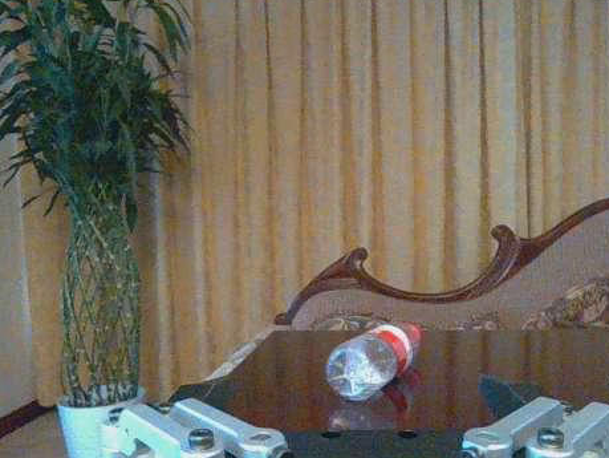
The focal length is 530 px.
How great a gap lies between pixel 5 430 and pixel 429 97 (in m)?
2.663

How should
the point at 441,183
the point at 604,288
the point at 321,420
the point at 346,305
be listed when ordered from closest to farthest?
the point at 321,420 < the point at 604,288 < the point at 346,305 < the point at 441,183

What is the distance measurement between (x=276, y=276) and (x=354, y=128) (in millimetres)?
843

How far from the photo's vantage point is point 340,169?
8.546 feet

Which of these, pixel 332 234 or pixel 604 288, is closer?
pixel 604 288

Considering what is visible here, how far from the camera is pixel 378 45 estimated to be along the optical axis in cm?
258.9

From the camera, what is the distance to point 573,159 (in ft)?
8.183

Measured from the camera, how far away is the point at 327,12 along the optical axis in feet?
8.627

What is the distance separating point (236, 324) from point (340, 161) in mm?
994

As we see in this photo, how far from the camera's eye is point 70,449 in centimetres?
199.8

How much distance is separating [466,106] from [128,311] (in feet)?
5.866

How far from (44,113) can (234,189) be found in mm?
981

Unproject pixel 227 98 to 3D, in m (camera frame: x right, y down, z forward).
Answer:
(-0.385, -0.652, 2.703)

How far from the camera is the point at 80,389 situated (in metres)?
2.072

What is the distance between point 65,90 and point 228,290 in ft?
4.016

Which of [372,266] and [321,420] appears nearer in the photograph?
[321,420]

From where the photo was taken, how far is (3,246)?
271.4cm

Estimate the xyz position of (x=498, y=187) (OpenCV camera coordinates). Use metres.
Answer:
(0.927, -0.196, 2.469)

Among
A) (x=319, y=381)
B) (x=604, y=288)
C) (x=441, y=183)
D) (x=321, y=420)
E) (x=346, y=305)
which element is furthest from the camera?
(x=441, y=183)

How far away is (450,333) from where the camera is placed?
834 mm

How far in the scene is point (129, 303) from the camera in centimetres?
214.2

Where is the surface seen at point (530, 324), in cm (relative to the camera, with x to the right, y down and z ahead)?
(77.9, 32.9, 174.5)
